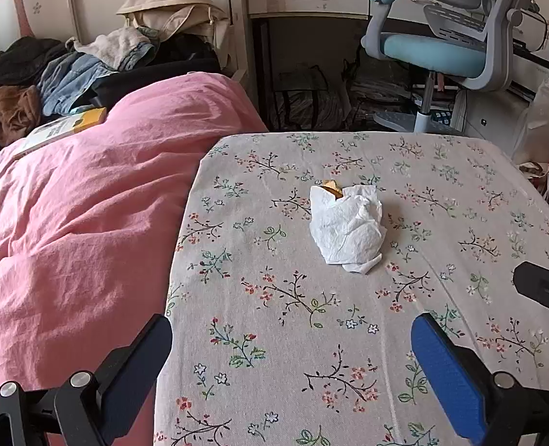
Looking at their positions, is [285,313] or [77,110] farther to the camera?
[77,110]

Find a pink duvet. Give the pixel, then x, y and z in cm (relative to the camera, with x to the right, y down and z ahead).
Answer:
[50,233], at (-25.3, 0.9, 26.6)

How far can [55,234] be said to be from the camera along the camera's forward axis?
26.3 cm

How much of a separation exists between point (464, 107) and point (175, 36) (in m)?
1.106

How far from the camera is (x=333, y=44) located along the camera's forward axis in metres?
1.310

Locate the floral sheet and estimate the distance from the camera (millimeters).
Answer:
[316, 354], 205 millimeters

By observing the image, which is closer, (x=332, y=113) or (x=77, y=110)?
(x=77, y=110)

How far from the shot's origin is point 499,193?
1.086 feet

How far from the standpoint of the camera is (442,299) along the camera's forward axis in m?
0.230

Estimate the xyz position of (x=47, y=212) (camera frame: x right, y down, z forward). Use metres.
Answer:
(-0.279, -0.016, 0.289)

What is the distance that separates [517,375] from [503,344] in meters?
0.034

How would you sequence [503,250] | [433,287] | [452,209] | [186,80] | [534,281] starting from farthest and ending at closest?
[186,80] > [452,209] > [503,250] > [433,287] > [534,281]

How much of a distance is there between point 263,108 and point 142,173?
0.963 m

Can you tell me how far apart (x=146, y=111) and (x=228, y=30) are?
1.713ft

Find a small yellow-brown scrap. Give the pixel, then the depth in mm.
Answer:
(333, 187), 331 mm

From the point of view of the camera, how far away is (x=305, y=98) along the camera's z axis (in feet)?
4.109

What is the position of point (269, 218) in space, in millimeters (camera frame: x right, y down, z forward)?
(-5, -4, 318)

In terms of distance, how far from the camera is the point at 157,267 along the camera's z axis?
277mm

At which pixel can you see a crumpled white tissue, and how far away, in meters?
(348, 226), 0.276 meters

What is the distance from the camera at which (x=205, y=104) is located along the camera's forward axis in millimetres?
509

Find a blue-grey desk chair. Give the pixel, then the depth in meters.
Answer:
(447, 25), 0.536 meters

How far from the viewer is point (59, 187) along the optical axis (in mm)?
313
